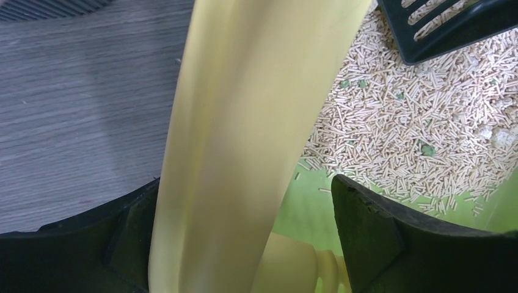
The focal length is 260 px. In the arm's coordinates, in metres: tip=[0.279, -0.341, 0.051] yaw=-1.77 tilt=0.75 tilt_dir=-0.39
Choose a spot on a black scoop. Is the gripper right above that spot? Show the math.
Black scoop: at (465, 32)
Going straight down, the gripper lands at: (254, 179)
Offset right in the image ≈ 0.125 m
Offset up in the image ≈ 0.084 m
Image right, in the arm's axes = (cos(yaw), sin(yaw)) = (cos(-1.77), sin(-1.77)) = (-0.198, -0.980)
Image up, in the arm's axes = (-sin(yaw), cos(yaw)) = (0.980, -0.198)
Move = offset right · image right + offset up · image up = 0.125 · (-0.198, -0.980) + 0.084 · (0.980, -0.198) = (0.058, -0.139) m
New position = tip + move = (0.279, -0.341) + (0.058, -0.139) = (0.337, -0.480) m
Distance to move = √(0.058² + (-0.139)²) = 0.151 m
Lined up (within 0.02 m)? 0.151 ≥ 0.02, so no
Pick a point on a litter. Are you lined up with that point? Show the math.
Litter: at (390, 110)
Going straight down, the gripper lands at: (254, 179)
Offset right in the image ≈ 0.093 m
Offset up in the image ≈ 0.039 m
Image right, in the arm's axes = (cos(yaw), sin(yaw)) = (cos(-1.77), sin(-1.77)) = (-0.198, -0.980)
Image up, in the arm's axes = (-sin(yaw), cos(yaw)) = (0.980, -0.198)
Move = offset right · image right + offset up · image up = 0.093 · (-0.198, -0.980) + 0.039 · (0.980, -0.198) = (0.020, -0.099) m
New position = tip + move = (0.279, -0.341) + (0.020, -0.099) = (0.299, -0.440) m
Distance to move = √(0.020² + (-0.099)²) = 0.101 m
Lined up (within 0.02 m)? 0.101 ≥ 0.02, so no
